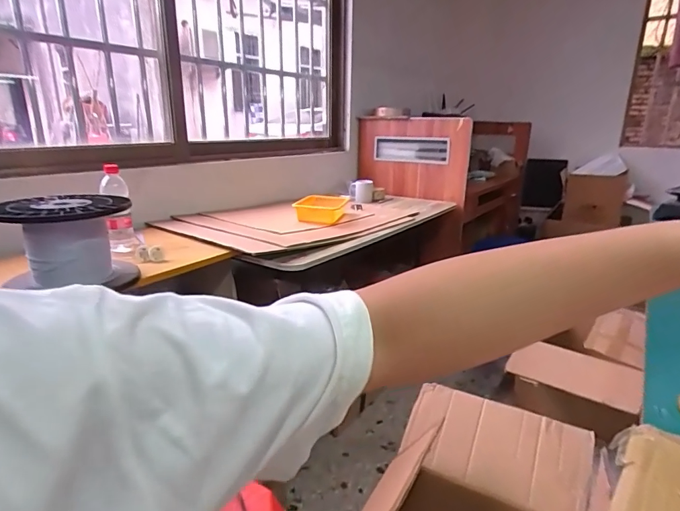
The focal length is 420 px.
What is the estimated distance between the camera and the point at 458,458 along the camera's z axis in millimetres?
979

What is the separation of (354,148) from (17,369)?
2228mm

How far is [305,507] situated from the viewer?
1.258 meters

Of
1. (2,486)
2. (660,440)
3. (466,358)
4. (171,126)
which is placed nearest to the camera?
(2,486)

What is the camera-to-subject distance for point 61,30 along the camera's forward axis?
1396 millimetres

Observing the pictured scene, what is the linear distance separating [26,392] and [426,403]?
1.034 metres

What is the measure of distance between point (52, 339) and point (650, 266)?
0.340 m

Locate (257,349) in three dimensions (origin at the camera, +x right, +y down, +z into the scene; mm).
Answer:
(-49, 56, 252)

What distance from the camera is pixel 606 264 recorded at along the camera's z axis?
27.9 centimetres

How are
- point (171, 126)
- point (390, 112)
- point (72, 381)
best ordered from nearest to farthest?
point (72, 381) → point (171, 126) → point (390, 112)

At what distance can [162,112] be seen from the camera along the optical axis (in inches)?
75.69

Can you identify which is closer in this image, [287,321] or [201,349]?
[201,349]

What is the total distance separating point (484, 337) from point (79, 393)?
0.825ft

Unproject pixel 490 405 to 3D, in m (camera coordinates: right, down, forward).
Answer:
(0.377, 0.377, 1.055)

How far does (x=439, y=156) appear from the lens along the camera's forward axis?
2201mm

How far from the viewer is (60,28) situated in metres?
1.392

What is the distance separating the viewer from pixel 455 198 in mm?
2177

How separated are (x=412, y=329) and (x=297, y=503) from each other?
47.53 inches

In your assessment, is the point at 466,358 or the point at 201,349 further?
the point at 466,358

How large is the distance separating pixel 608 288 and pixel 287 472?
26.4cm

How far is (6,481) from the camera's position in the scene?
16.5cm

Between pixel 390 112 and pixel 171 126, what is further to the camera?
pixel 390 112

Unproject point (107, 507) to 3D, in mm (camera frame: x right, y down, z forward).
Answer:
(-113, 122, 204)
